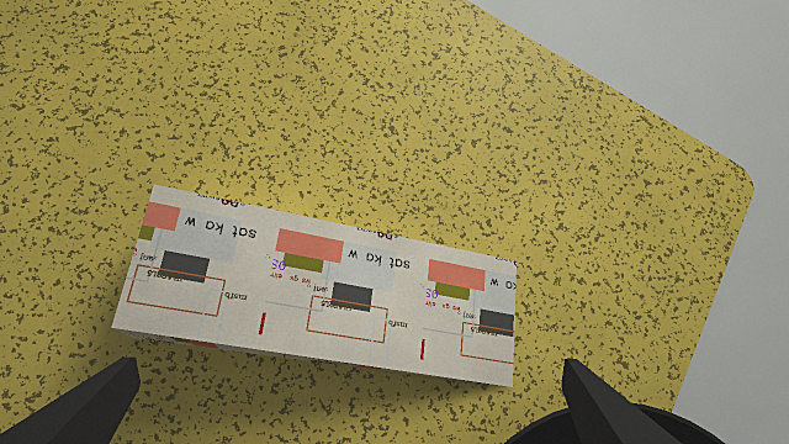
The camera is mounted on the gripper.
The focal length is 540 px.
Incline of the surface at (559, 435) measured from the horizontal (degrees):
60°
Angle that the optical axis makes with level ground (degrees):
68°
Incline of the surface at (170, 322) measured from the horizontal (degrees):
9°
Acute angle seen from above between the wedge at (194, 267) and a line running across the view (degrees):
6°
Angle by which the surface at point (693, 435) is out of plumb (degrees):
22°
